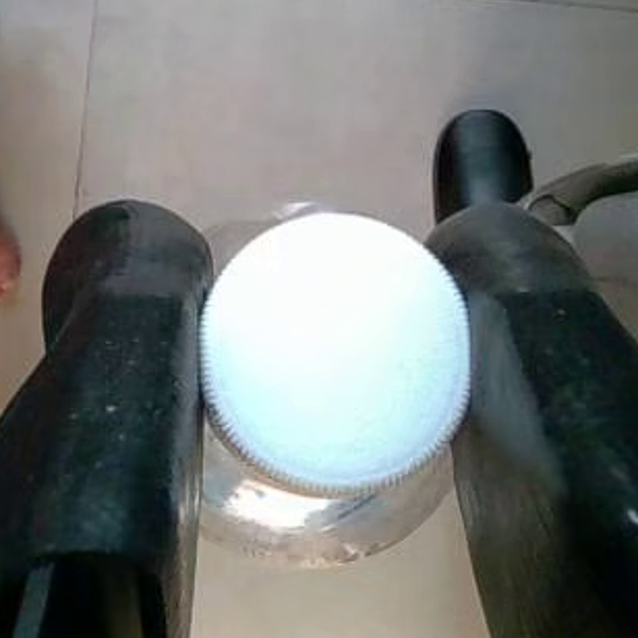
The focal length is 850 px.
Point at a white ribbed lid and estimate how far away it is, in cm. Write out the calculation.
Position in the image: (332, 351)
Opposite edges: (335, 214), (335, 494)
Size in the image = 494 - 214 = 280 px
Actual size ≈ 2.8 cm
Depth = focal length * actual size / size in the image = 850 * 2.8 / 280 = 8.5 cm
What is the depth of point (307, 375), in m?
0.08
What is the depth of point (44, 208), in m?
0.67
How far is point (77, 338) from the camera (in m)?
0.07
